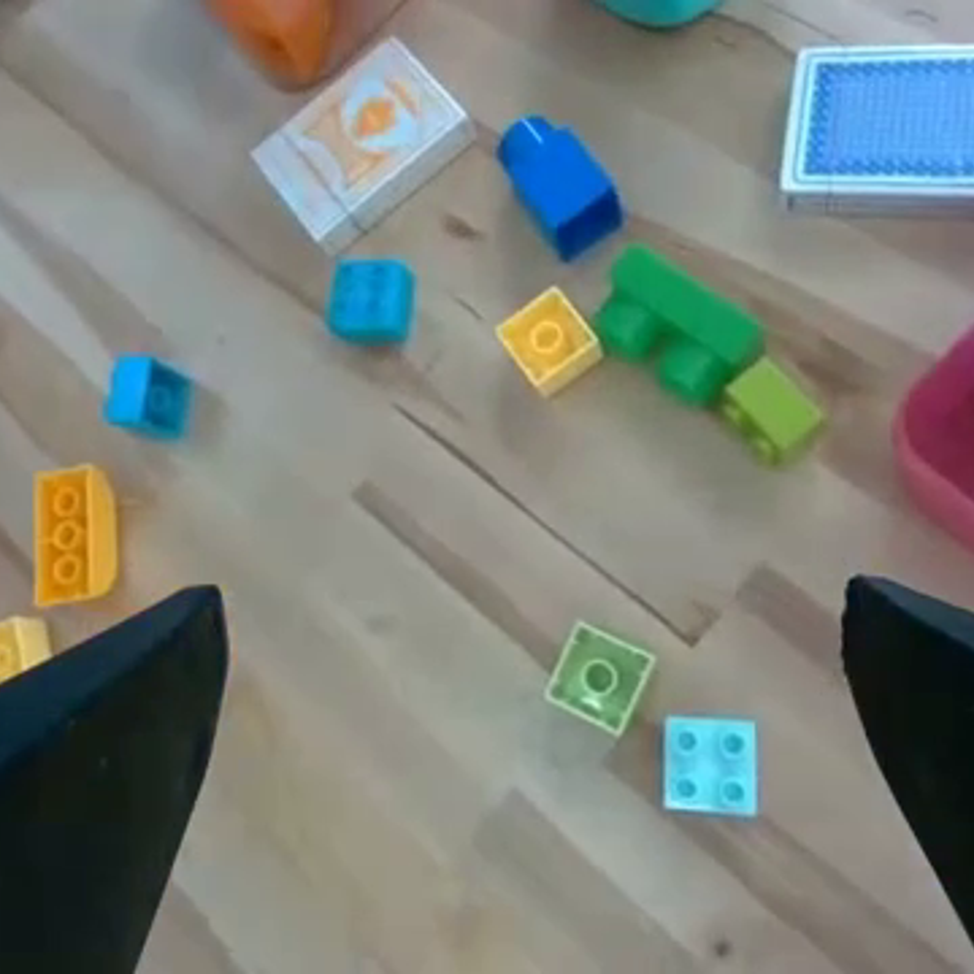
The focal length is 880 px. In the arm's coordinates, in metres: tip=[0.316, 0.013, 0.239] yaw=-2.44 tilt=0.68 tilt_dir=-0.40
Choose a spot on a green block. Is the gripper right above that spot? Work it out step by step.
Green block: pixel (604, 666)
Where the gripper would land: (723, 668)
Error right in the picture ~ -0.042 m
Error up in the picture ~ 0.001 m
Picture right, in the arm's axes = (cos(yaw), sin(yaw)) = (cos(-2.44), sin(-2.44)) = (-0.764, -0.645)
Picture up, in the arm's axes = (-sin(yaw), cos(yaw)) = (0.645, -0.764)
Move = error right * picture right + error up * picture up = -0.042 * (-0.764, -0.645) + 0.001 * (0.645, -0.764) = (0.033, 0.026) m
Target = tip + move = (0.316, 0.013) + (0.033, 0.026) = (0.349, 0.039) m
Length of the move = sqrt(0.033**2 + 0.026**2) = 0.042 m
Lined up (within 0.02 m)? 0.042 >= 0.02, so no
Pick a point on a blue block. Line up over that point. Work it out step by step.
Blue block: pixel (564, 188)
Where the gripper would land: (723, 668)
Error right in the picture ~ -0.049 m
Error up in the picture ~ 0.195 m
Picture right, in the arm's axes = (cos(yaw), sin(yaw)) = (cos(-2.44), sin(-2.44)) = (-0.764, -0.645)
Picture up, in the arm's axes = (-sin(yaw), cos(yaw)) = (0.645, -0.764)
Move = error right * picture right + error up * picture up = -0.049 * (-0.764, -0.645) + 0.195 * (0.645, -0.764) = (0.163, -0.117) m
Target = tip + move = (0.316, 0.013) + (0.163, -0.117) = (0.479, -0.104) m
Length of the move = sqrt(0.163**2 + (-0.117)**2) = 0.201 m
Lined up to begin with (within 0.02 m)? 0.201 >= 0.02, so no
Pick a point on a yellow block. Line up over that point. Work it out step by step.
Yellow block: pixel (550, 342)
Where the gripper would land: (723, 668)
Error right in the picture ~ -0.061 m
Error up in the picture ~ 0.134 m
Picture right, in the arm's axes = (cos(yaw), sin(yaw)) = (cos(-2.44), sin(-2.44)) = (-0.764, -0.645)
Picture up, in the arm's axes = (-sin(yaw), cos(yaw)) = (0.645, -0.764)
Move = error right * picture right + error up * picture up = -0.061 * (-0.764, -0.645) + 0.134 * (0.645, -0.764) = (0.133, -0.063) m
Target = tip + move = (0.316, 0.013) + (0.133, -0.063) = (0.449, -0.050) m
Length of the move = sqrt(0.133**2 + (-0.063)**2) = 0.147 m
Lined up to begin with (within 0.02 m)? 0.147 >= 0.02, so no
